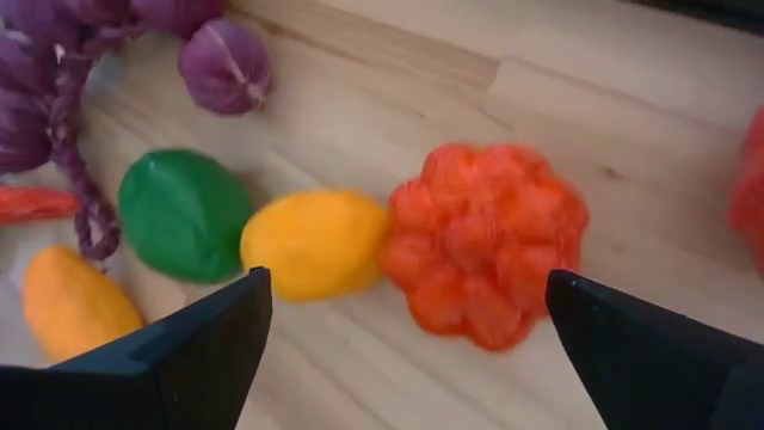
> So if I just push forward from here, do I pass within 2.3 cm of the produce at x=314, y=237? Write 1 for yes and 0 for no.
0
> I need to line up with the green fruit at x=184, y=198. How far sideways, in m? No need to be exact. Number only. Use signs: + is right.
-0.11
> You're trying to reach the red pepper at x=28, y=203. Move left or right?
left
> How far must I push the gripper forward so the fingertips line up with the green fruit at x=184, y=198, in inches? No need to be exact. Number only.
4
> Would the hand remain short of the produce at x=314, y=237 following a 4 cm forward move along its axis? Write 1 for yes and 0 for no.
1
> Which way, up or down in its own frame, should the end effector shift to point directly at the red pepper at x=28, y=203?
down
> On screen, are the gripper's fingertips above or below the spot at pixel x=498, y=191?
below
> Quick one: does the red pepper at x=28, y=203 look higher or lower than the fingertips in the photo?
higher
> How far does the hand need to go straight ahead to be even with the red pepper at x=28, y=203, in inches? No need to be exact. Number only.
8
